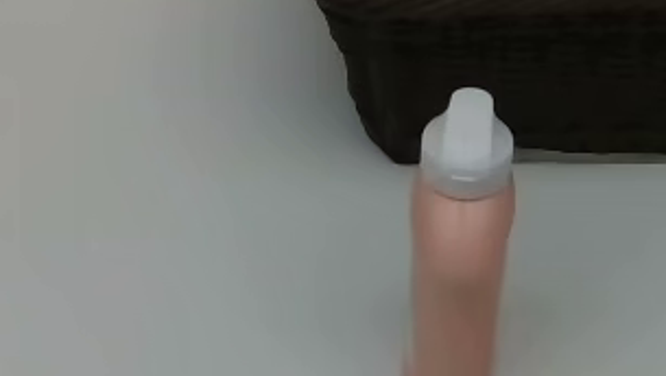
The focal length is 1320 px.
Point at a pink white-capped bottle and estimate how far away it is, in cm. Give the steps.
Position in the image: (466, 191)
Opposite edges: (413, 254), (505, 257)
Apparent size = sqrt((505 - 413)^2 + (257 - 254)^2) = 92 px
True size ≈ 2.9 cm
Depth = focal length * true size / apparent size = 1320 * 2.9 / 92 = 41.6 cm
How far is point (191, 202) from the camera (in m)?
0.537
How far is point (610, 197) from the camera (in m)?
0.547
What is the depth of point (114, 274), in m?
0.510
